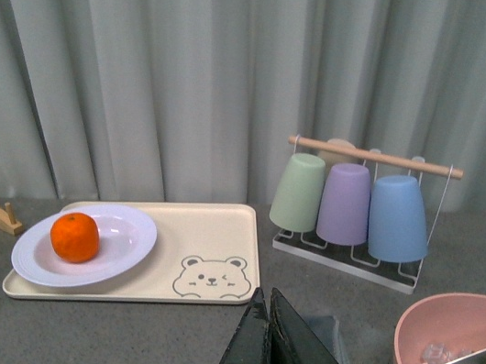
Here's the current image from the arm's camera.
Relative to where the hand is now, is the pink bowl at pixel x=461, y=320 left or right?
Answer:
Right
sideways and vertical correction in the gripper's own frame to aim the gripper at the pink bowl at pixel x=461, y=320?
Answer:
Right 25.1 cm, then down 23.2 cm
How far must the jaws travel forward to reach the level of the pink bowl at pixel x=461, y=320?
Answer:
Approximately 21.3 cm
